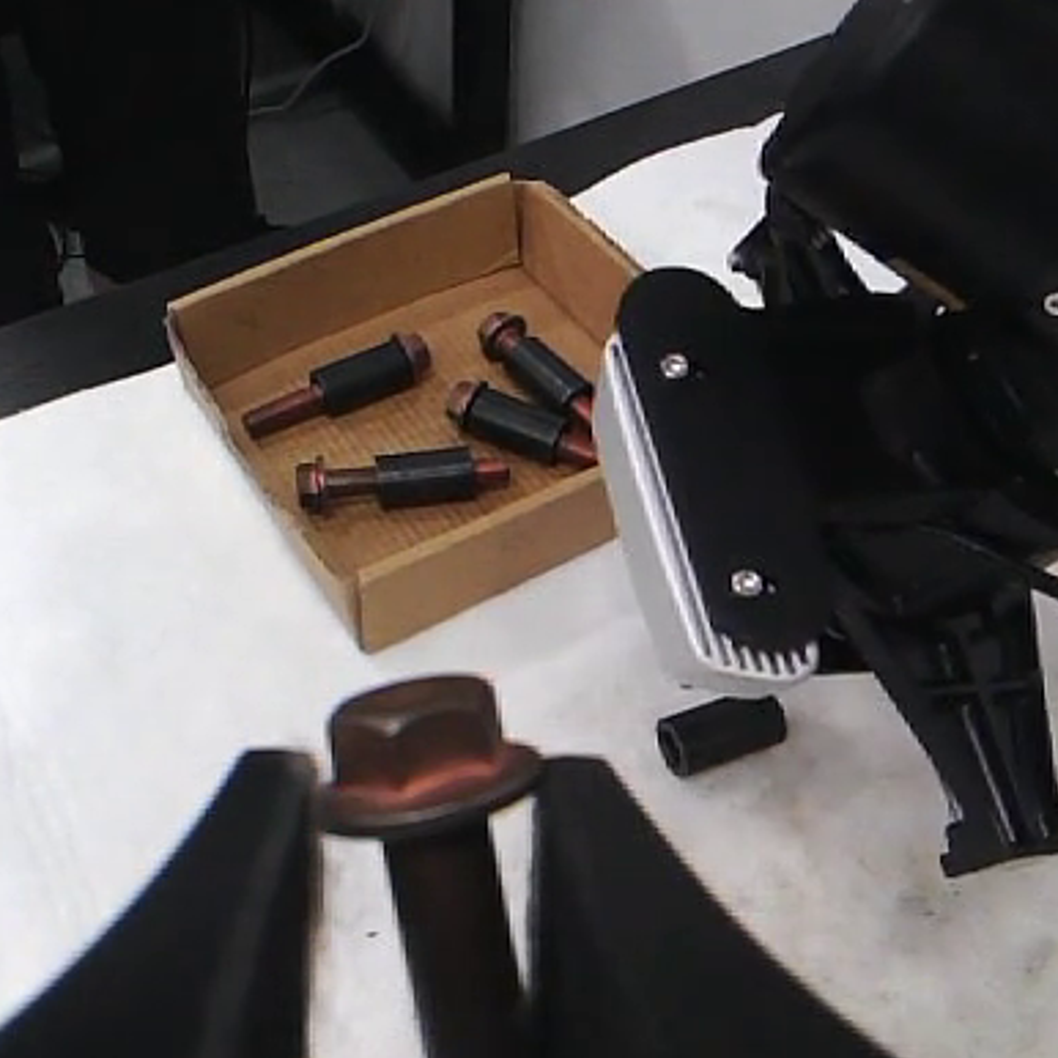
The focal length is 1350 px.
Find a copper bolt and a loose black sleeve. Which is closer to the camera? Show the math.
Copper bolt: pixel (426, 749), depth: about 11.4 cm
Loose black sleeve: pixel (722, 738), depth: about 38.8 cm
Comparison: 11.4 < 38.8
Answer: copper bolt
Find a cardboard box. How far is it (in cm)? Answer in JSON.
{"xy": [398, 593], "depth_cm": 41.4}
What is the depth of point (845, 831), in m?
0.380
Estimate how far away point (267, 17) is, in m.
2.150
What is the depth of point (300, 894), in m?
0.101
